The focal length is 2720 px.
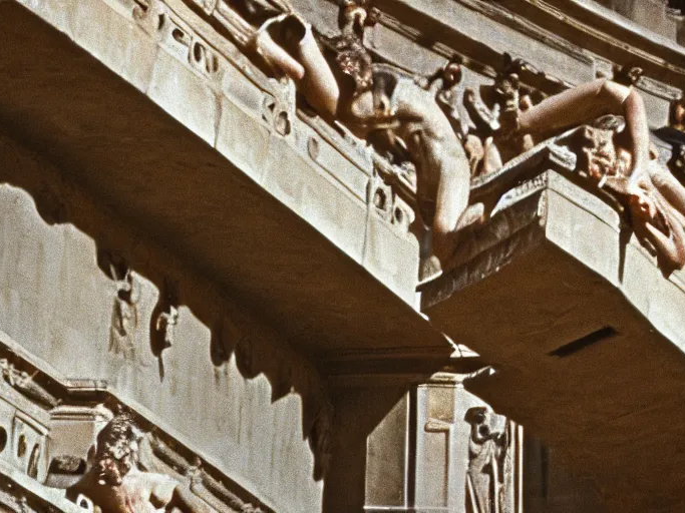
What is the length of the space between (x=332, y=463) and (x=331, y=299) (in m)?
1.42

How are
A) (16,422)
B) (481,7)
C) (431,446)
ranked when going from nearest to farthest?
(16,422), (431,446), (481,7)

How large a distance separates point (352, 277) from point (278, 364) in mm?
1209

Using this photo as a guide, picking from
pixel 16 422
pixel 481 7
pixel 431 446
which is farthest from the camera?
pixel 481 7

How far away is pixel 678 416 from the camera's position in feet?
60.9

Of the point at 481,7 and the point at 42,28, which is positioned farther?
the point at 481,7

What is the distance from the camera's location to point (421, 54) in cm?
2400

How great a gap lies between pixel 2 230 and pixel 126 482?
2029 mm

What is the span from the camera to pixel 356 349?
20.8m

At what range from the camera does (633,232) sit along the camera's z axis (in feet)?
57.4

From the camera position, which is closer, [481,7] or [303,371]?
[303,371]

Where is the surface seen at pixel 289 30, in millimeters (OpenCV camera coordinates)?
(-384, -1632, 19642)

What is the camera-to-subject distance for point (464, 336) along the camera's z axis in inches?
699

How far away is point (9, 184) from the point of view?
60.2ft

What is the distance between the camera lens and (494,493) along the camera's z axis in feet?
67.9

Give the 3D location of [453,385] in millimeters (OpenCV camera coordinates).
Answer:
(850, 983, 20763)

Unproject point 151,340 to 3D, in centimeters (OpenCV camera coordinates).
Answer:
(-135, 59, 1922)

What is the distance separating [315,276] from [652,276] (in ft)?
10.0

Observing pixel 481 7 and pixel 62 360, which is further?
pixel 481 7

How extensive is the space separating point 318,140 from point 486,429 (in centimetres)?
291

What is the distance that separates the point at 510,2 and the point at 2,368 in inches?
348

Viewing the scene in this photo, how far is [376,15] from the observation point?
76.8ft

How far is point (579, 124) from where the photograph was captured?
19.7m
